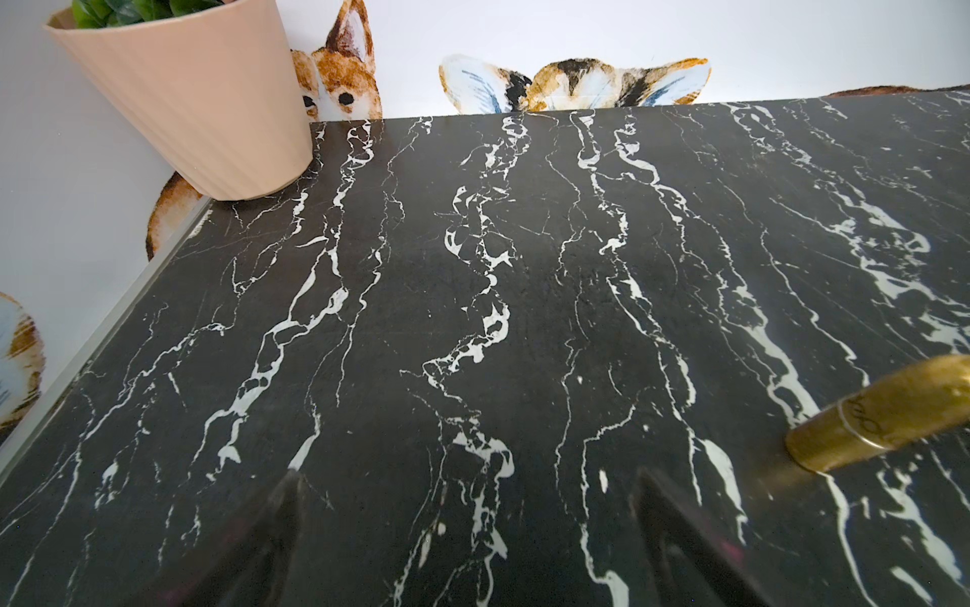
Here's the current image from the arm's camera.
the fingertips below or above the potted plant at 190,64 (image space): below
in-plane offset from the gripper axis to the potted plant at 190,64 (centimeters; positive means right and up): (-18, 11)
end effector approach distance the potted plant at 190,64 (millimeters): 186
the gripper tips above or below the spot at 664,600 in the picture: above
